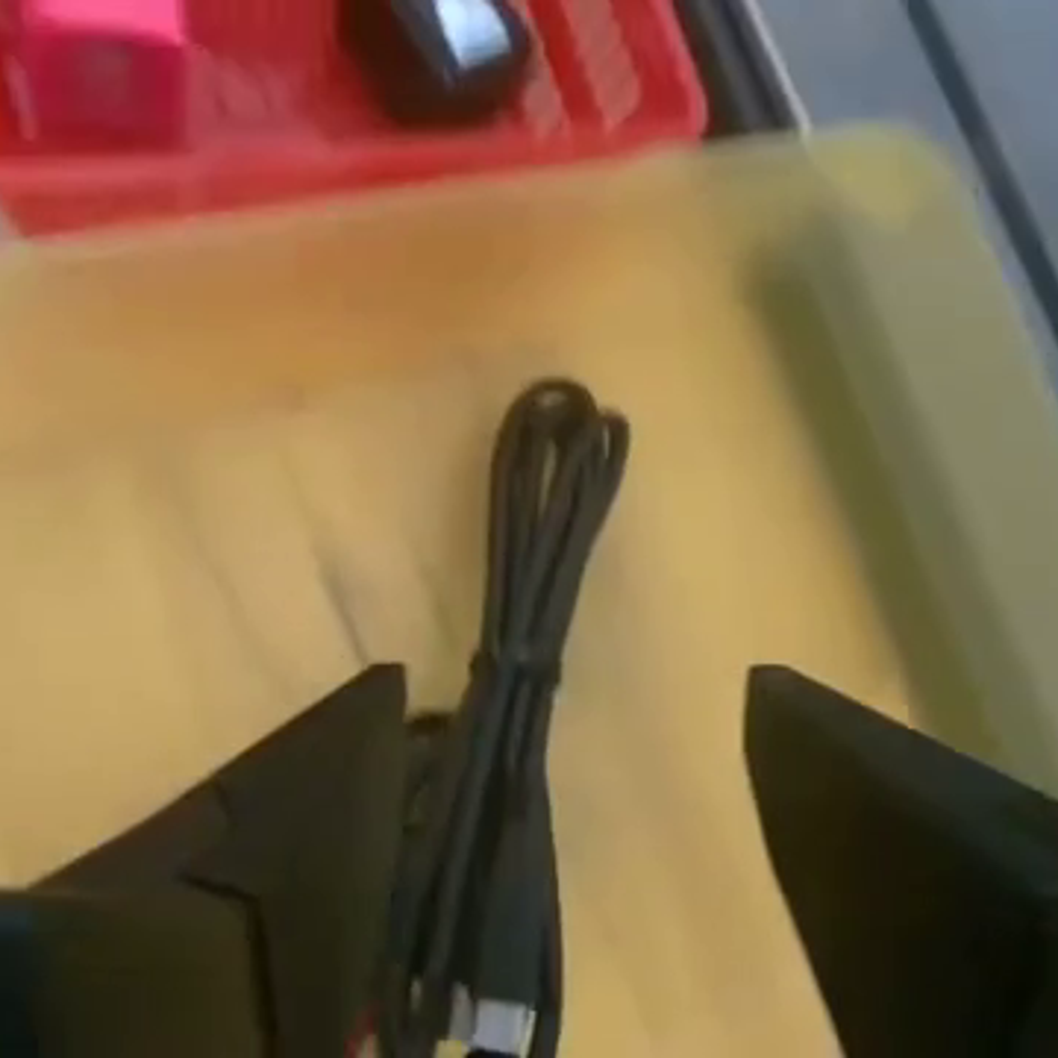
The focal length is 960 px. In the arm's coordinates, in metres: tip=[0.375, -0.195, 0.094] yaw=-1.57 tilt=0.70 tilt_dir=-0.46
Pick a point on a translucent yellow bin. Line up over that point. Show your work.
Translucent yellow bin: pixel (51, 495)
Where the gripper would land: (363, 737)
Error right in the picture ≈ -0.068 m
Error up in the picture ≈ 0.047 m
Picture right, in the arm's axes = (cos(yaw), sin(yaw)) = (cos(-1.57), sin(-1.57)) = (0.001, -1.000)
Picture up, in the arm's axes = (-sin(yaw), cos(yaw)) = (1.000, 0.001)
Move = error right * picture right + error up * picture up = -0.068 * (0.001, -1.000) + 0.047 * (1.000, 0.001) = (0.047, 0.068) m
Goal = tip + move = (0.375, -0.195) + (0.047, 0.068) = (0.422, -0.127) m
Distance to move = sqrt(0.047^2 + 0.068^2) = 0.083 m
Lined up to begin with (within 0.02 m)? 0.083 >= 0.02, so no
